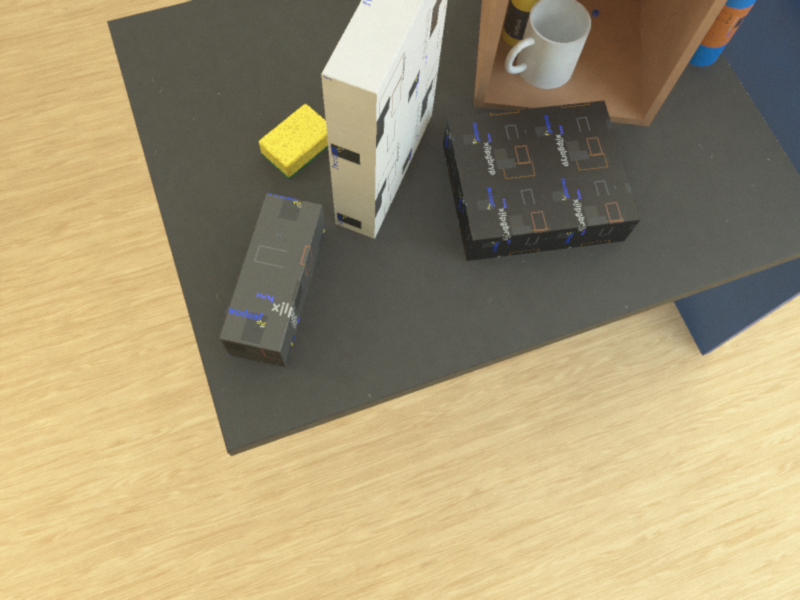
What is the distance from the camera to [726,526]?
143.7 cm

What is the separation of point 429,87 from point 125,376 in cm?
95.3

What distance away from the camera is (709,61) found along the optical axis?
1048mm

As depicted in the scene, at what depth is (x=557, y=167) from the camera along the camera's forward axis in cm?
91.0

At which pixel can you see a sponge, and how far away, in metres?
[295, 141], 0.943 metres

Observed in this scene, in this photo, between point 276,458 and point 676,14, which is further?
point 276,458

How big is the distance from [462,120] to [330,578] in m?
0.911

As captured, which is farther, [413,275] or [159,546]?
[159,546]

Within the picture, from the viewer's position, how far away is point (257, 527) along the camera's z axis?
1401 mm

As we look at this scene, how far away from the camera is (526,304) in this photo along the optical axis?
2.985 ft

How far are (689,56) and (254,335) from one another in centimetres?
62.4

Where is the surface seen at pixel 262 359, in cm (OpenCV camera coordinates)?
(-16.4, 7.1, 85.5)

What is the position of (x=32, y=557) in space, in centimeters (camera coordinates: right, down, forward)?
(-70.0, 49.1, 136.5)

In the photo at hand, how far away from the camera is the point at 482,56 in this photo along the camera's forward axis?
3.139 feet

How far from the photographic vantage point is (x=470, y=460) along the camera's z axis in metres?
1.464

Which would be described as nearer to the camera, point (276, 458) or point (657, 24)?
point (657, 24)

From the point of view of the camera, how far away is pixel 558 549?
140.9 centimetres

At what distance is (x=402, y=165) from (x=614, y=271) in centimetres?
30.8
